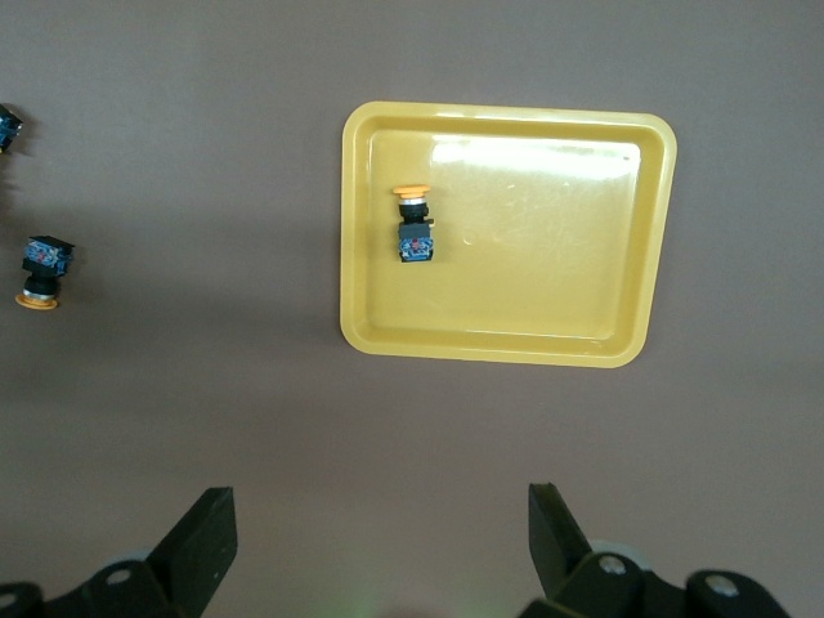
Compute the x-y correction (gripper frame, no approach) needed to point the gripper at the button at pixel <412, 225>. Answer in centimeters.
Right 1.2 centimeters, then up 10.6 centimeters.

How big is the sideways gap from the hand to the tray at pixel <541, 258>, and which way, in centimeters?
Right 15.3 centimeters.

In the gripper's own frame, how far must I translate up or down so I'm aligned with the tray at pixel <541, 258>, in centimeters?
Up 7.3 centimeters.

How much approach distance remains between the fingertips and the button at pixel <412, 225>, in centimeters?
36.9 centimeters.

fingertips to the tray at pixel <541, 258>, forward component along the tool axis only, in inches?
15.5 inches.

